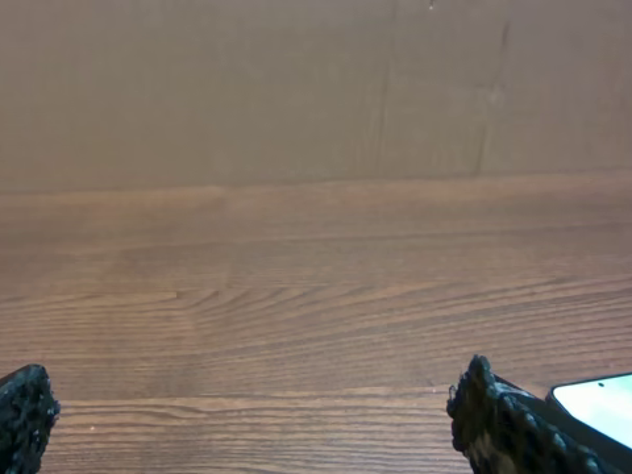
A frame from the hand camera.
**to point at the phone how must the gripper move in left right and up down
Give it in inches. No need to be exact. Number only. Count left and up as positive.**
-9, -6

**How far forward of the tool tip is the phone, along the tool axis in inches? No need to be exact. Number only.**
5

